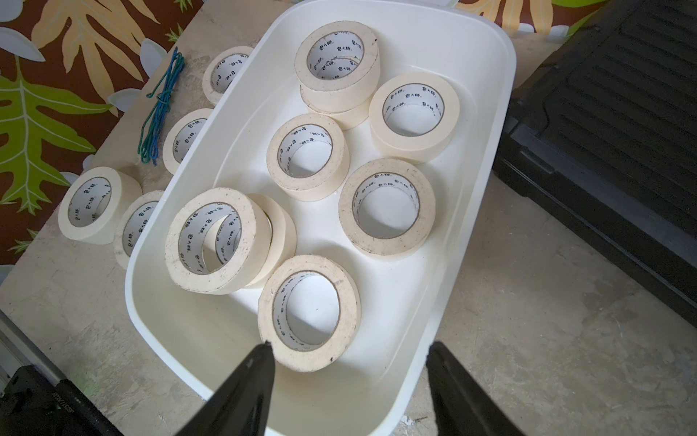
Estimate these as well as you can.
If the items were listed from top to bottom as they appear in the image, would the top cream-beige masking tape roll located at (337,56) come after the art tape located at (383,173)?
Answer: no
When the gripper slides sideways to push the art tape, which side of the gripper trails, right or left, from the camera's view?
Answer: left
